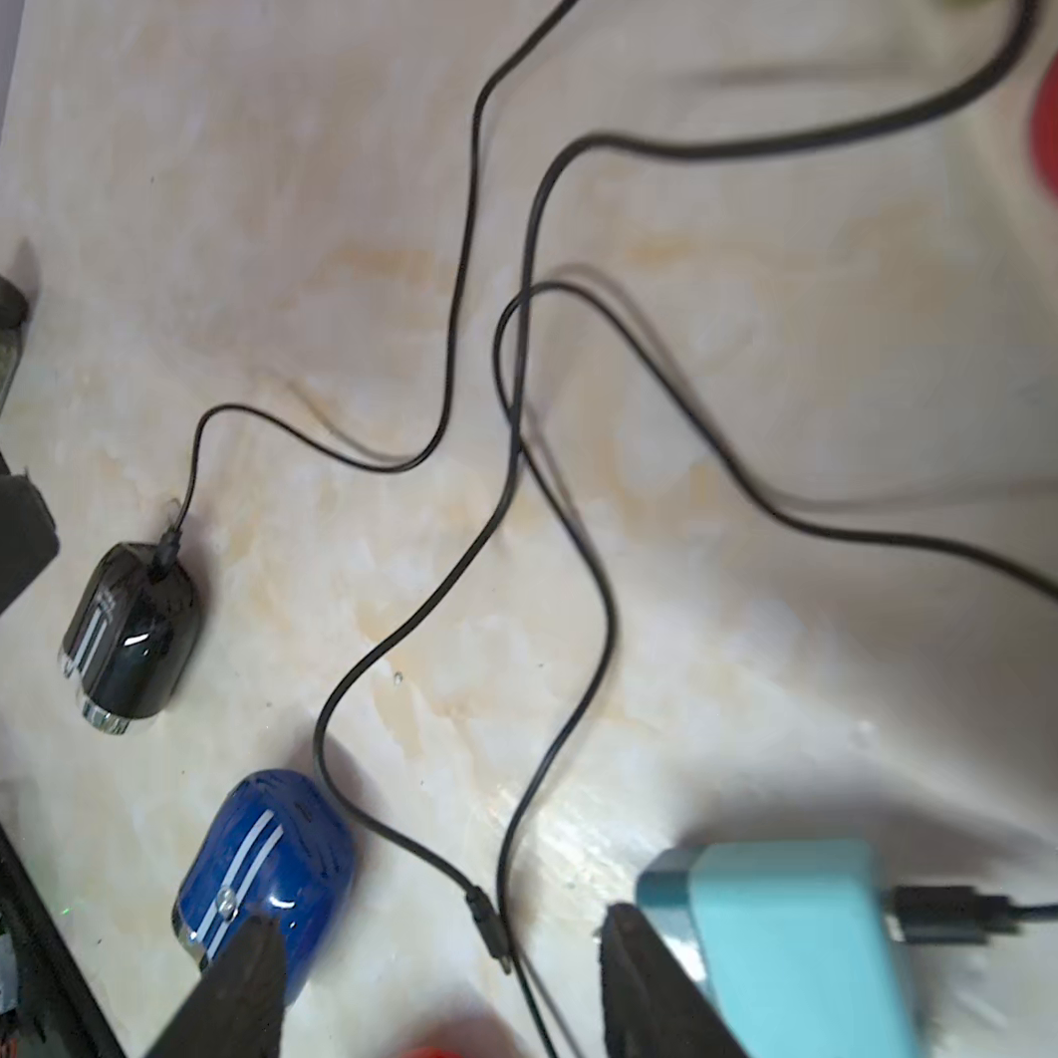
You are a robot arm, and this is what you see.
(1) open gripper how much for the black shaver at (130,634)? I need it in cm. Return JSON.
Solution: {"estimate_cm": 5.0}
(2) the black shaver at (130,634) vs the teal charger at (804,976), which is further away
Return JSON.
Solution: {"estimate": "black shaver"}
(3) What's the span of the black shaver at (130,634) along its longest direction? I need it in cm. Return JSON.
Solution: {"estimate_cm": 8.3}
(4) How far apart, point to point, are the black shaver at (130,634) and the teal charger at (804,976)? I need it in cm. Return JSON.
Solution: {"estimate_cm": 24.2}
